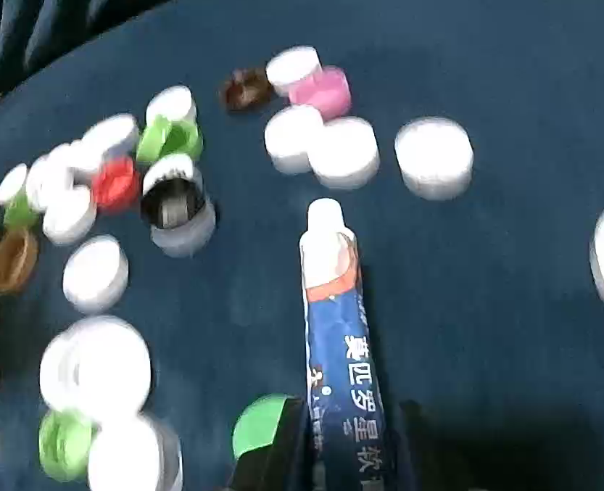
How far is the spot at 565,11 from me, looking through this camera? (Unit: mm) 239 mm.
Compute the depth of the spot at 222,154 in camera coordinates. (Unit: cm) 23.6 cm.
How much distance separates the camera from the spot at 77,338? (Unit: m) 0.170 m.
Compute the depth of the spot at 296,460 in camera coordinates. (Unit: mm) 91 mm.
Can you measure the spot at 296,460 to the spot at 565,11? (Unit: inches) 12.4 in.
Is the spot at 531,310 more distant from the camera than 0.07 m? Yes.
